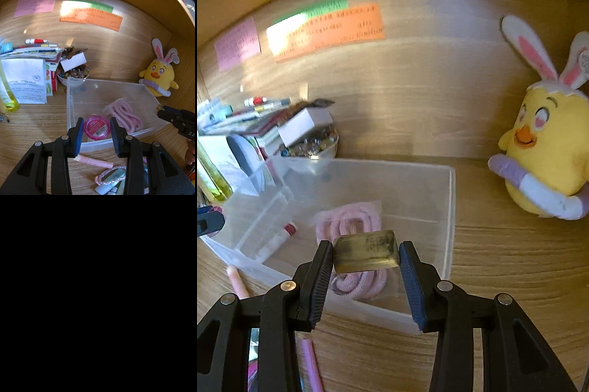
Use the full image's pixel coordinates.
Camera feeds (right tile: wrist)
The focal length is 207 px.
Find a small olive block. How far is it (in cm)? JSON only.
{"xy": [365, 251], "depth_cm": 11.5}
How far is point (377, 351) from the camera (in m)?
0.146
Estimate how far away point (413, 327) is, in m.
0.140
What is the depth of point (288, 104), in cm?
35.9
